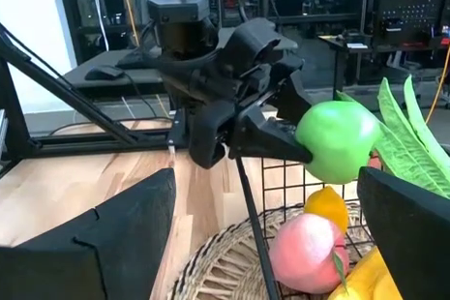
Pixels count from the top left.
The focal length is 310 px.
How much jaw opening does the round green fruit require?
(1) 0.109 metres (2) 0.068 metres (3) 0.043 metres (4) 0.027 metres
Answer: (2)
Straight-line distance, the round green fruit at 337,132 to the woven round dish at 221,275?
(1) 0.856 metres (2) 0.201 metres (3) 0.098 metres (4) 0.415 metres
Answer: (2)
Give me the depth of the round green fruit.
(1) 0.460 metres (2) 0.157 metres (3) 0.268 metres
Answer: (3)
How far does the woven round dish lie from the point of view of this shot?
(1) 0.202 metres (2) 0.338 metres
Answer: (2)
